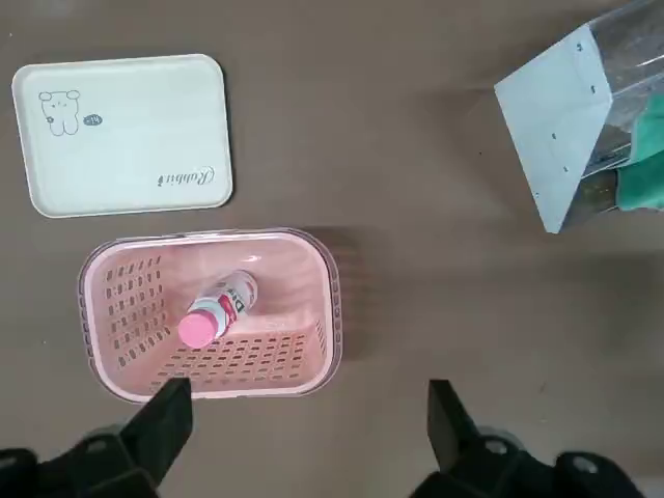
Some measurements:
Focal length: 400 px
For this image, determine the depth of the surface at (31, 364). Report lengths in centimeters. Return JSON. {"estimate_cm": 65.0}
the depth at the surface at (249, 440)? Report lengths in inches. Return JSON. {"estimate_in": 26.4}
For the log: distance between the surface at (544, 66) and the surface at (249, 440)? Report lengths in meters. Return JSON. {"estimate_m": 0.686}
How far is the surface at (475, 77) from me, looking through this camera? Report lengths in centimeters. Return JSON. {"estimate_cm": 59.1}
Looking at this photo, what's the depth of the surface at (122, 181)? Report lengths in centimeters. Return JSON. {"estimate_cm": 60.8}
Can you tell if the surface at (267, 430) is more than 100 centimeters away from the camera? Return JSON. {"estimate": false}
